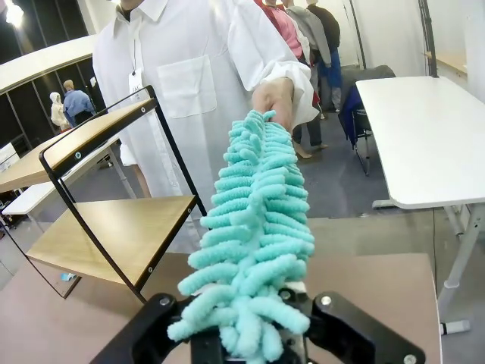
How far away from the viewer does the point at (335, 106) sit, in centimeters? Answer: 310.1 cm
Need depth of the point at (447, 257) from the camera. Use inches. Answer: 45.1 in
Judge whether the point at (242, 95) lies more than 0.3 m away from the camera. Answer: Yes
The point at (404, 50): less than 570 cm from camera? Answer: Yes
